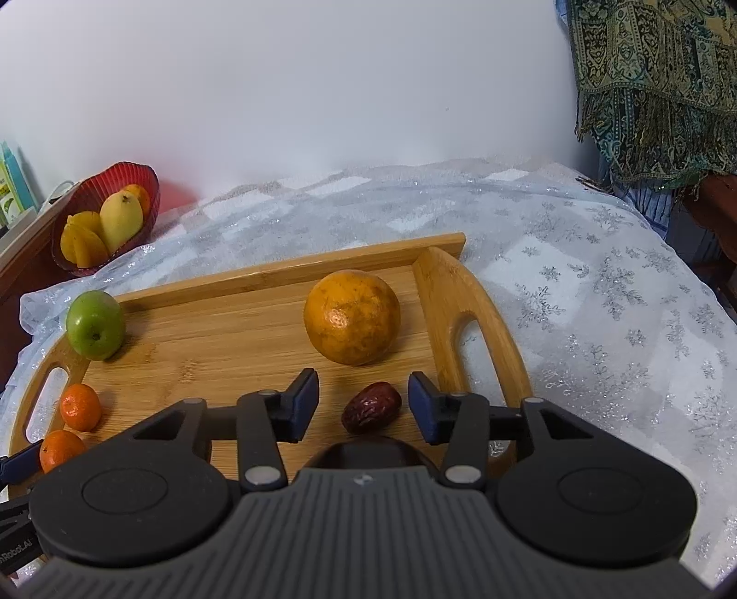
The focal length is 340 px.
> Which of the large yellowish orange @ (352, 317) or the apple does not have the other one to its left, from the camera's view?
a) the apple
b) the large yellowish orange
a) the apple
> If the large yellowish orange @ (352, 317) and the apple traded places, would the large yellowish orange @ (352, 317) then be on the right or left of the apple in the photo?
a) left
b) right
a) left
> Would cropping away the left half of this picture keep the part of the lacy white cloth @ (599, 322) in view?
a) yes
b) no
a) yes
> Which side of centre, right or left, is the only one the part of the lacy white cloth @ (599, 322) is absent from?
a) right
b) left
b) left
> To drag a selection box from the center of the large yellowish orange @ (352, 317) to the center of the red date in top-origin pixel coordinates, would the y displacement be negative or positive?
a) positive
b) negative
a) positive
